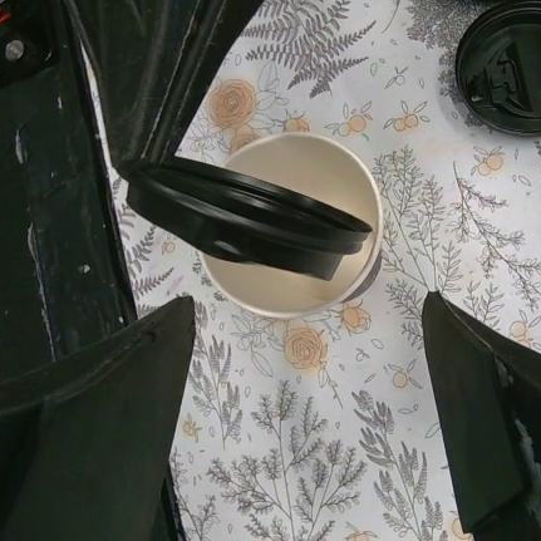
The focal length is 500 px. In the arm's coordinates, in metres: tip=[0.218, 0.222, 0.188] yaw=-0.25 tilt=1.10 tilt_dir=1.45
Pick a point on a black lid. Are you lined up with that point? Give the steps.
Black lid: at (239, 217)
Where the gripper would land if lowered straight down: (379, 332)
Gap right in the picture ≈ -0.013 m
Gap up in the picture ≈ 0.023 m
Picture right, in the arm's axes = (cos(yaw), sin(yaw)) = (cos(-0.25), sin(-0.25)) = (0.969, -0.247)
Picture up, in the arm's axes = (-sin(yaw), cos(yaw)) = (0.247, 0.969)
Move = gap right * picture right + gap up * picture up = -0.013 * (0.969, -0.247) + 0.023 * (0.247, 0.969) = (-0.007, 0.025) m
New position = tip + move = (0.218, 0.222) + (-0.007, 0.025) = (0.211, 0.247) m
Distance to move = sqrt((-0.007)^2 + 0.025^2) = 0.026 m
Lined up (within 0.02 m)? 0.026 >= 0.02, so no
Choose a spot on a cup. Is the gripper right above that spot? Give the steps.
Cup: at (305, 163)
Where the gripper would land if lowered straight down: (379, 332)
Gap right in the picture ≈ -0.024 m
Gap up in the picture ≈ 0.083 m
Picture right, in the arm's axes = (cos(yaw), sin(yaw)) = (cos(-0.25), sin(-0.25)) = (0.969, -0.247)
Picture up, in the arm's axes = (-sin(yaw), cos(yaw)) = (0.247, 0.969)
Move = gap right * picture right + gap up * picture up = -0.024 * (0.969, -0.247) + 0.083 * (0.247, 0.969) = (-0.003, 0.086) m
New position = tip + move = (0.218, 0.222) + (-0.003, 0.086) = (0.215, 0.308) m
Distance to move = sqrt((-0.003)^2 + 0.086^2) = 0.086 m
Lined up (within 0.02 m)? 0.086 >= 0.02, so no
